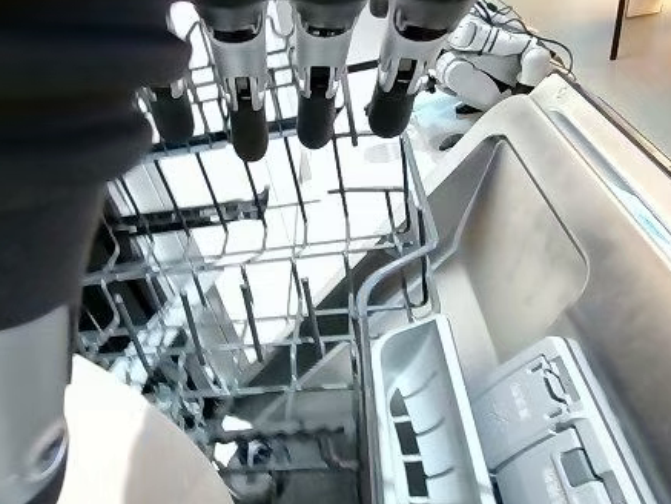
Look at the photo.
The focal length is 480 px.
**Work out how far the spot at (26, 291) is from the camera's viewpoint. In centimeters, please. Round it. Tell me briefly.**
The spot at (26, 291) lies at roughly 6 centimeters from the camera.

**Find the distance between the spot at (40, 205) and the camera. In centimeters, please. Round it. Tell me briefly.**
Along the camera's viewing axis, the spot at (40, 205) is 5 centimeters out.

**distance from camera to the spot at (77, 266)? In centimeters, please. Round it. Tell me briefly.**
From where the picture was taken, the spot at (77, 266) is about 6 centimeters away.

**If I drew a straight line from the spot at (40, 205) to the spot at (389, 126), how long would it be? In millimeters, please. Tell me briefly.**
The spot at (40, 205) and the spot at (389, 126) are 153 millimeters apart.

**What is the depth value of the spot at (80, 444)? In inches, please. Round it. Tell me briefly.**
From the lens, the spot at (80, 444) is about 5 inches away.

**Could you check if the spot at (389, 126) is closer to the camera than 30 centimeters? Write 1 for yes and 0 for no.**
1

